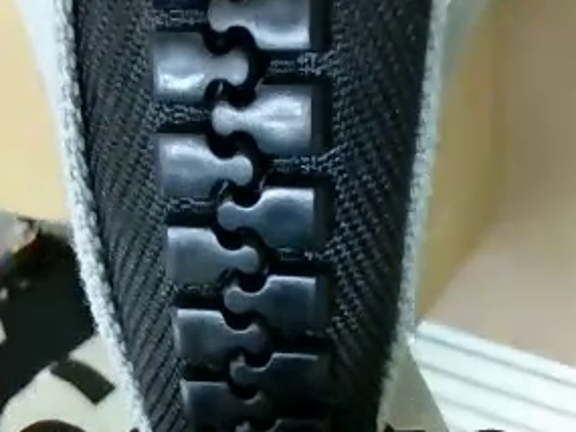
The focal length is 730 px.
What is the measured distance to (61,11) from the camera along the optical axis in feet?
0.182

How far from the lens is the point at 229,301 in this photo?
0.061 metres

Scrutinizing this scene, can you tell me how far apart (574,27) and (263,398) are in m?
0.258

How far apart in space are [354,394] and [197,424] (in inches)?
0.60

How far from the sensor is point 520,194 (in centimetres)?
32.5

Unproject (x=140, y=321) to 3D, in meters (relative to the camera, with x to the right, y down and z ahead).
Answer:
(-0.013, 0.010, 0.064)

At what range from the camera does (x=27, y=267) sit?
214.0cm

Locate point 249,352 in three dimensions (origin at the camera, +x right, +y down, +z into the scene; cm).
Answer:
(-0.3, 1.2, 6.3)

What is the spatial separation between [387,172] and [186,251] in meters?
0.017

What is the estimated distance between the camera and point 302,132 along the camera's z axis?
0.055 metres

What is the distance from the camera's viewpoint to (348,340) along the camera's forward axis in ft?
0.211

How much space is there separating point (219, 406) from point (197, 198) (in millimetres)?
21

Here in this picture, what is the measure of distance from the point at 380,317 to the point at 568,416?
546mm

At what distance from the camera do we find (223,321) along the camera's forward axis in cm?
6.2

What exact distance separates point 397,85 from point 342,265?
15 millimetres

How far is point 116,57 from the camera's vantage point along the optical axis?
0.055m

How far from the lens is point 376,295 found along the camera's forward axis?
0.208 feet

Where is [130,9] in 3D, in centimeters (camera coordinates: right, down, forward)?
(-1.2, -1.6, 5.3)
